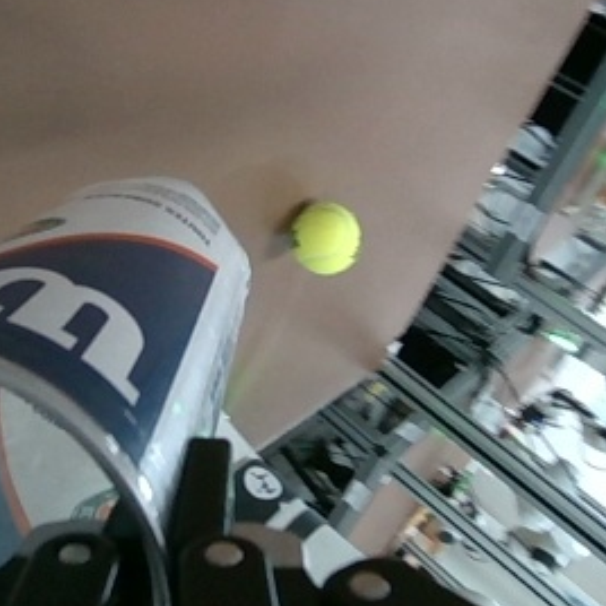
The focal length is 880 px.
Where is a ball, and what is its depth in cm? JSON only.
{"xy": [326, 227], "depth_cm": 80.9}
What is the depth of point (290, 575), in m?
0.123
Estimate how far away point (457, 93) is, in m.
1.009
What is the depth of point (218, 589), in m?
0.110
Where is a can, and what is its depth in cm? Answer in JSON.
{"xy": [44, 378], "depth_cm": 12.7}
